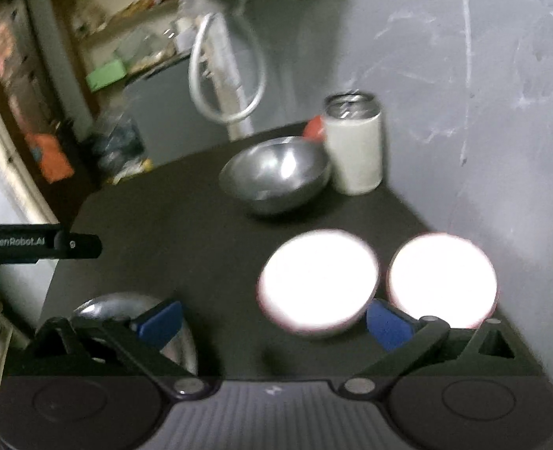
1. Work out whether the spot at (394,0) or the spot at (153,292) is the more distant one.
spot at (153,292)
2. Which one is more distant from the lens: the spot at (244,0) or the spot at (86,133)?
spot at (86,133)
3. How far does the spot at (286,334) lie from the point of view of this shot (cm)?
21.9
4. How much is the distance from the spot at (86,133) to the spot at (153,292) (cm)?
185.4
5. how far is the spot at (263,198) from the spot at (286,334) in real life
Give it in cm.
13.6
